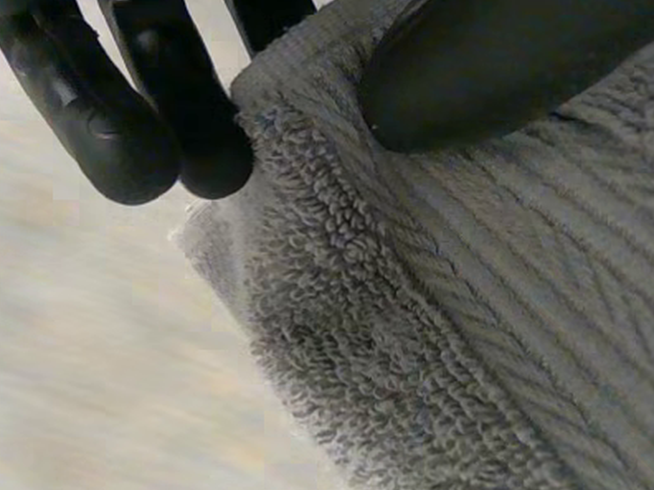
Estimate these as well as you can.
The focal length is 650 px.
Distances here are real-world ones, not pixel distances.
distance from point 232,385 to point 124,485: 11.3 centimetres
distance from point 246,429 to point 205,370: 6.0 centimetres
distance from point 40,479 to point 167,296: 17.0 centimetres
